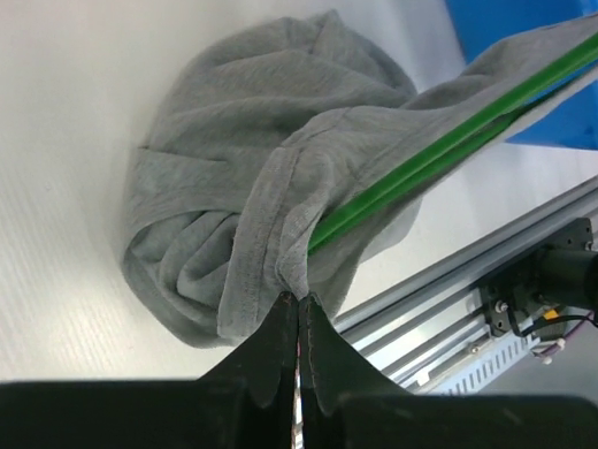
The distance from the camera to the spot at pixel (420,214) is 0.420 m.
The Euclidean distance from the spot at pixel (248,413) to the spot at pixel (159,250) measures 0.245 m.
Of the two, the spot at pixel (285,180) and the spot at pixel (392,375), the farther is the spot at pixel (392,375).
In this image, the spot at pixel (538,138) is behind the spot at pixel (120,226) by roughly 0.122 m.
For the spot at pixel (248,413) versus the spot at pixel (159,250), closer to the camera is the spot at pixel (248,413).
